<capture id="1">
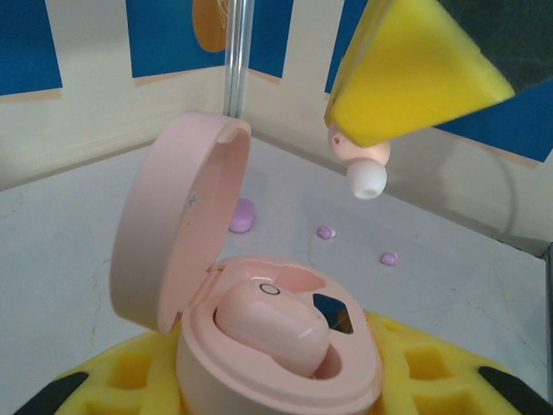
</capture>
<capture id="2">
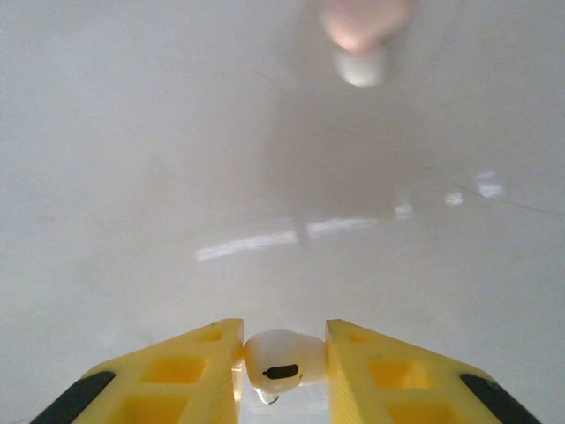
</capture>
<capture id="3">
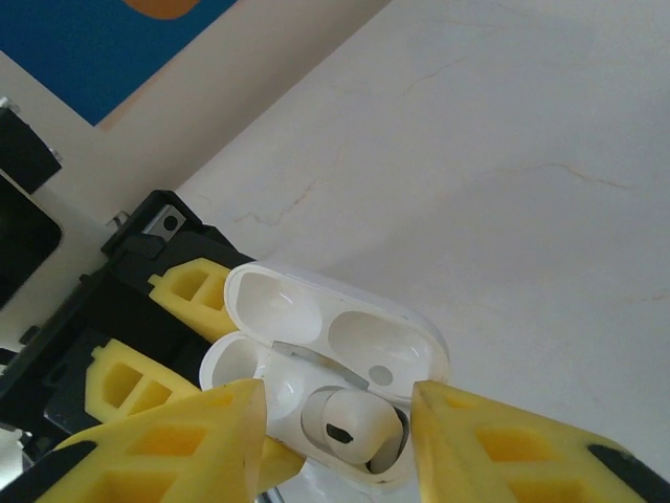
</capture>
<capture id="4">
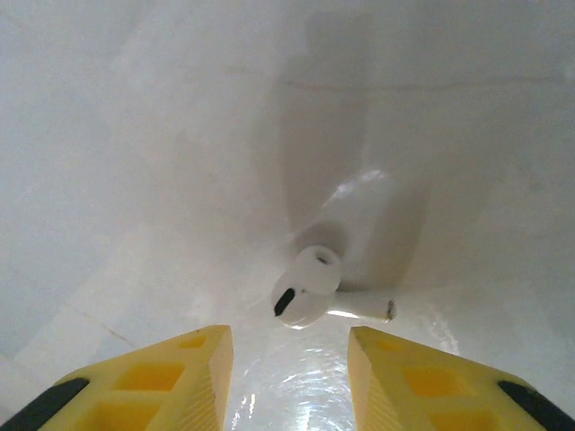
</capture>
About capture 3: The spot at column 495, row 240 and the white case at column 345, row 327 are 34.0 cm apart.
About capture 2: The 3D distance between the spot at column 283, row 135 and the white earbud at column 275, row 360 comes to 6.6 cm.
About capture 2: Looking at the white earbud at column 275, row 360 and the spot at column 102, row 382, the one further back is the white earbud at column 275, row 360.
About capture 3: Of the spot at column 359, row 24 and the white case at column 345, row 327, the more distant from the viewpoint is the spot at column 359, row 24.
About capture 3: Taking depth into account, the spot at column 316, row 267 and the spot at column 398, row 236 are 9.9 cm apart.
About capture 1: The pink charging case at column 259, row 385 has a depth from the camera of 4.9 cm.
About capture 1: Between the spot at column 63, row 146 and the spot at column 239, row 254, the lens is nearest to the spot at column 239, row 254.
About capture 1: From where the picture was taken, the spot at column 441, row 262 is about 50.3 cm away.
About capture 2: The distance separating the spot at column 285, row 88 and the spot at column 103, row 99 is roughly 6.2 cm.
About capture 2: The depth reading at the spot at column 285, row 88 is 10.3 cm.
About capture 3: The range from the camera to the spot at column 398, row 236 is 44.6 cm.
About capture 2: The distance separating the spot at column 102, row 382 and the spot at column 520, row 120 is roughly 11.9 cm.
